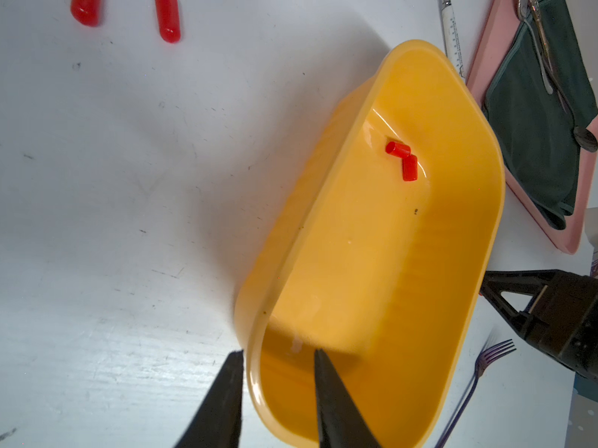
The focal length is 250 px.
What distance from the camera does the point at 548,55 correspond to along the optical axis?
1.341ft

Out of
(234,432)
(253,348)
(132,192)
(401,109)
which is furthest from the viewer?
(401,109)

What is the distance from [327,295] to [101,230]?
16.2 cm

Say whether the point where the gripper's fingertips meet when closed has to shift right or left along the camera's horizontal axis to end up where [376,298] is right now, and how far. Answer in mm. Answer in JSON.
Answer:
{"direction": "right", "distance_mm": 79}

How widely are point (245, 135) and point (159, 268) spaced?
0.10 metres

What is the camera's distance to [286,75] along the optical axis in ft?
0.62

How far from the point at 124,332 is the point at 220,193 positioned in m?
0.10

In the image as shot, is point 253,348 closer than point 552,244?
Yes

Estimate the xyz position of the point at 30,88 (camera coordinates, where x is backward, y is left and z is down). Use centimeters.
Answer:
(-11.4, 13.6, -6.4)

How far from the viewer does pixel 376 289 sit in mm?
239

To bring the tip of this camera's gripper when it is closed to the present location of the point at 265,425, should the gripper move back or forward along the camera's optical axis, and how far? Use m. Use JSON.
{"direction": "forward", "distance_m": 0.020}

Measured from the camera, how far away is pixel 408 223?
0.26 metres

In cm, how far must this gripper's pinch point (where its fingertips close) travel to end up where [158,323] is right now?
9.5

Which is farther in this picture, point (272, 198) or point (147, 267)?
point (272, 198)

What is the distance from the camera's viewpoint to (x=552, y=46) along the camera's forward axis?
0.41 m

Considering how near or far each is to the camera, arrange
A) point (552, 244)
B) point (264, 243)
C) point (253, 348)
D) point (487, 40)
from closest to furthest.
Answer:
1. point (253, 348)
2. point (264, 243)
3. point (487, 40)
4. point (552, 244)

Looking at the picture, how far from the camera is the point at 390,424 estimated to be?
190 mm

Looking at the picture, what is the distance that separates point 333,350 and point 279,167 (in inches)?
5.81

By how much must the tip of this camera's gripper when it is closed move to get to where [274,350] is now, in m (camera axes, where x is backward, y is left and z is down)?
(-0.091, 0.011, 0.038)

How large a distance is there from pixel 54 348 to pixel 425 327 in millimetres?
250

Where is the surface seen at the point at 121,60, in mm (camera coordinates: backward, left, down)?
(-134, 102, -88)

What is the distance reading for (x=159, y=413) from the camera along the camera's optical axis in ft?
0.49

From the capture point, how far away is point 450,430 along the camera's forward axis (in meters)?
0.31

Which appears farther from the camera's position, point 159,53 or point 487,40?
point 487,40

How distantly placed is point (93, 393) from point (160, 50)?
191mm

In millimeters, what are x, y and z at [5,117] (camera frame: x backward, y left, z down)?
(-110, 144, -49)

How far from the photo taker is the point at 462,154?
235 millimetres
